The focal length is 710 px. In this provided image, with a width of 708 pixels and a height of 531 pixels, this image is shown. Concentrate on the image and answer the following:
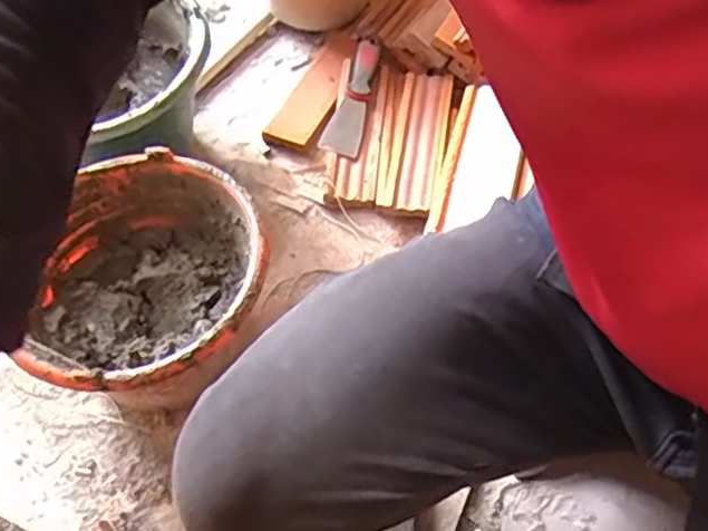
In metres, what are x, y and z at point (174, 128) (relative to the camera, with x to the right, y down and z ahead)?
(-0.200, -0.153, 0.805)

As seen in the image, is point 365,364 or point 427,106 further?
point 427,106

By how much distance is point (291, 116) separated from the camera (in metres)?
0.92

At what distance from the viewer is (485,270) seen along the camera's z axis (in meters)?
0.45

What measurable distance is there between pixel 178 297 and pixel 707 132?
560 millimetres

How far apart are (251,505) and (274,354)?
92mm

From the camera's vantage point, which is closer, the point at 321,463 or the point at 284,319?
the point at 321,463

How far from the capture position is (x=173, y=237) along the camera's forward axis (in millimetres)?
738

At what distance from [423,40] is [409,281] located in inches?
21.56

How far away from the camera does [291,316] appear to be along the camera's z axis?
48.8 cm

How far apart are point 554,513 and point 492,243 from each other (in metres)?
0.32

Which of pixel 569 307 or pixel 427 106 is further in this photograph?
pixel 427 106

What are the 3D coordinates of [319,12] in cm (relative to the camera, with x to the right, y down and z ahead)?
(-4.6, -33.9, 95.9)

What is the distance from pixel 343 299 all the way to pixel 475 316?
87 mm

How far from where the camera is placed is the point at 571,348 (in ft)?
1.41

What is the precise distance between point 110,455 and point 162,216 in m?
0.24

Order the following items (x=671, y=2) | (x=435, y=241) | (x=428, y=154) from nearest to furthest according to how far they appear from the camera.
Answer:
(x=671, y=2), (x=435, y=241), (x=428, y=154)

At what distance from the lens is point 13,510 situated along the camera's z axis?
670 mm

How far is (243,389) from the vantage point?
44.6 cm

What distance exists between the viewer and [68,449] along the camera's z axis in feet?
2.29

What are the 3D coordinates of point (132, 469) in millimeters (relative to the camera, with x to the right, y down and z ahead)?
(-209, 192, 683)

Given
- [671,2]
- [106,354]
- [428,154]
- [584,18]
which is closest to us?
[671,2]

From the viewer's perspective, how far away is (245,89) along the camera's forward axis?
96.4 cm
